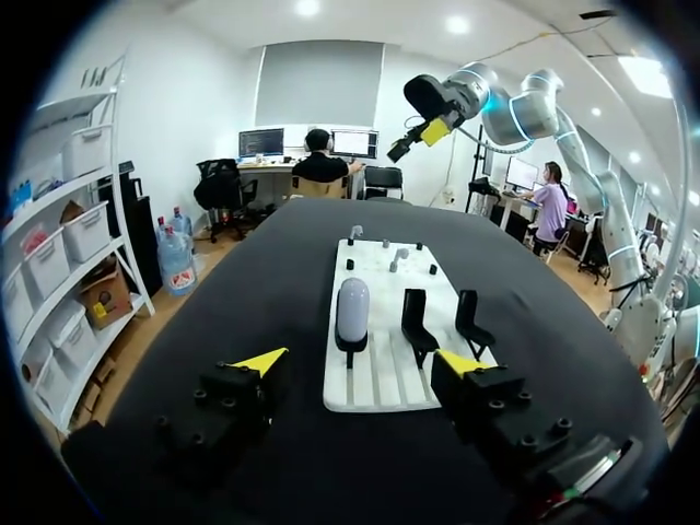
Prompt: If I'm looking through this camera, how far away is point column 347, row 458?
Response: Looks like 4.5 in.

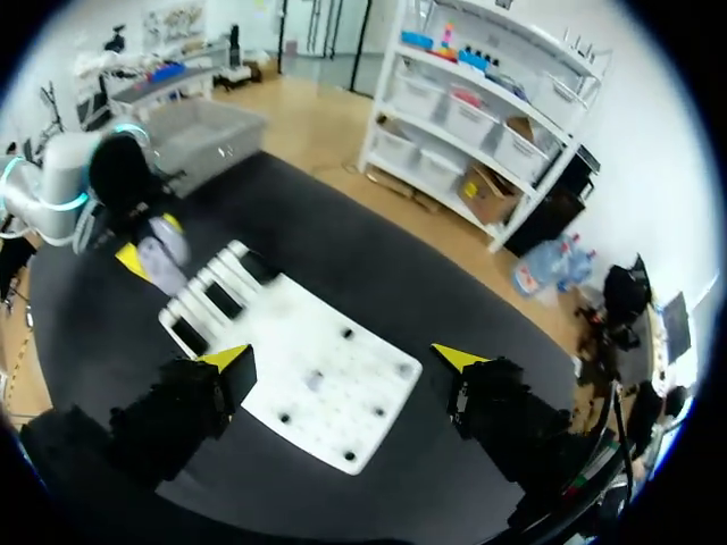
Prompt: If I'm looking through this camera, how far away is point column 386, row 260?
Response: Looks like 13.7 in.

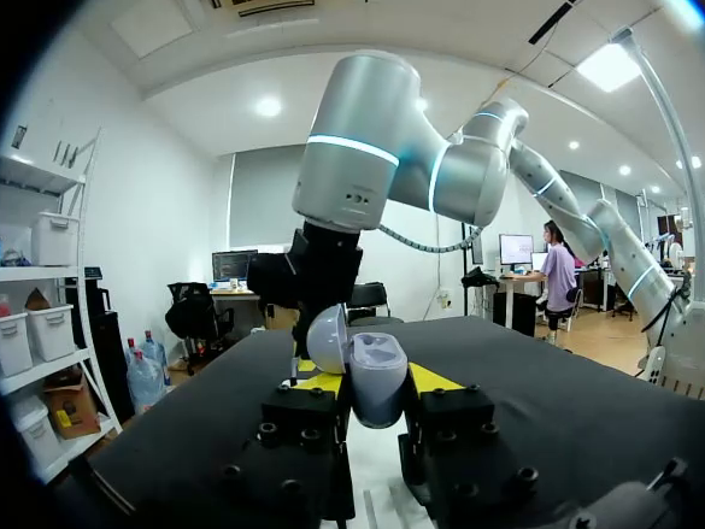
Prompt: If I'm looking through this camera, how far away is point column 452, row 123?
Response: Looks like 90.8 in.

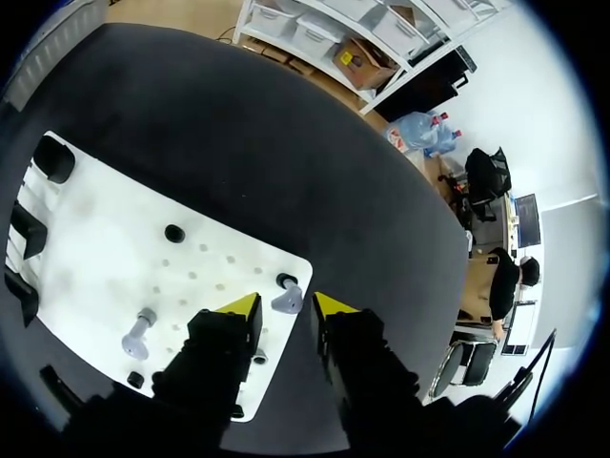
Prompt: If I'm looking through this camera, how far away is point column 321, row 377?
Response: Looks like 5.6 in.

